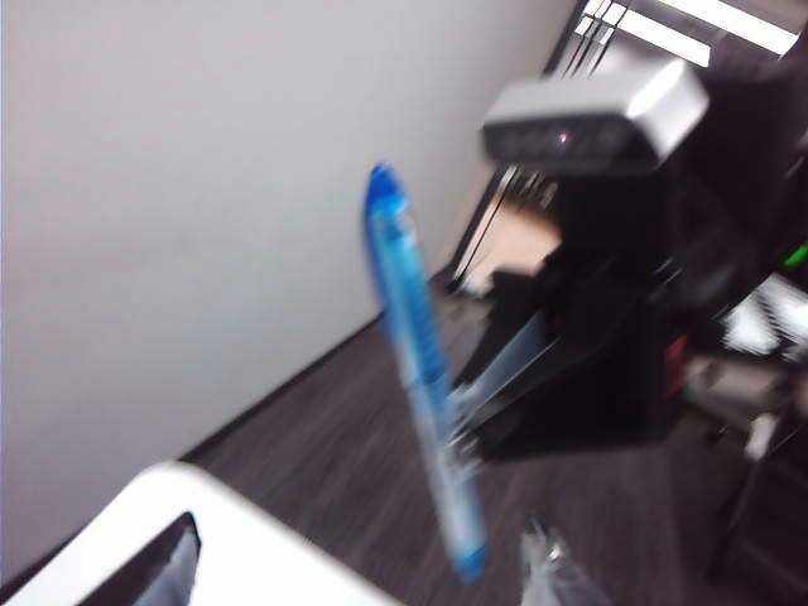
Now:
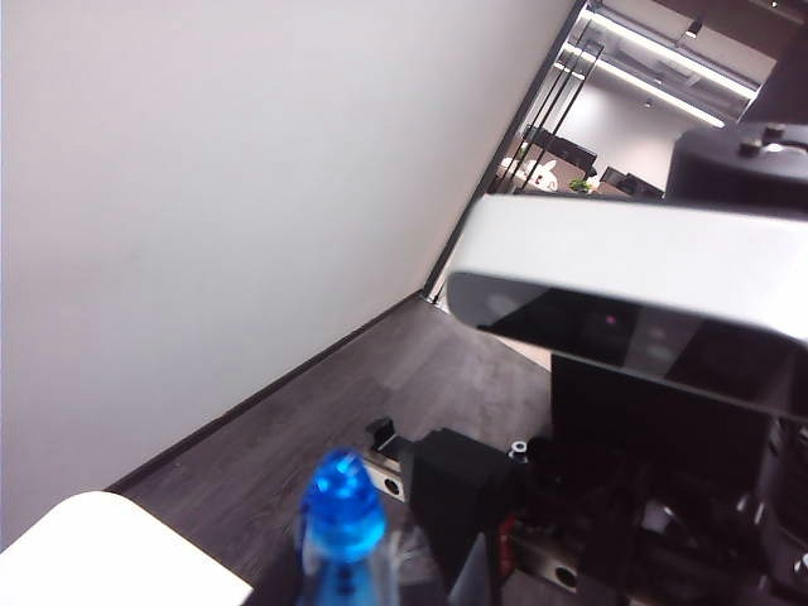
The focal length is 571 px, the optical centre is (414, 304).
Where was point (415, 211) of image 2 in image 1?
[440, 189]
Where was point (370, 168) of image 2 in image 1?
[394, 149]
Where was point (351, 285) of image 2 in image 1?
hidden
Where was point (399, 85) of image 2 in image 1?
[420, 63]
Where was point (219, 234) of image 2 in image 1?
[253, 222]
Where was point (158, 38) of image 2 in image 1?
[189, 34]
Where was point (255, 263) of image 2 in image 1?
[288, 249]
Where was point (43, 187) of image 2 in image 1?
[90, 186]
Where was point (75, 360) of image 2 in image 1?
[126, 350]
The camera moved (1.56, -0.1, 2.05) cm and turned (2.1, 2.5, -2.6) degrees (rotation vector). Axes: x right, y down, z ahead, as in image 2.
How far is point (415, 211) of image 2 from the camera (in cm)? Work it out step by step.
In image 1: (440, 189)
Lens distortion: small
Without the rotation = (440, 189) rotated by (-2.1, -2.5, 2.6) degrees = (420, 211)
Disparity in x = 420 − 415 = 5 px, too small to triangulate
Depth by eye ≈ 236.0 cm
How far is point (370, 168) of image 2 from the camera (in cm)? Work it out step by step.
In image 1: (394, 149)
Lens distortion: small
Without the rotation = (394, 149) rotated by (-2.1, -2.5, 2.6) degrees = (376, 170)
Disparity in x = 376 − 370 = 6 px, too small to triangulate
Depth by eye ≈ 169.2 cm
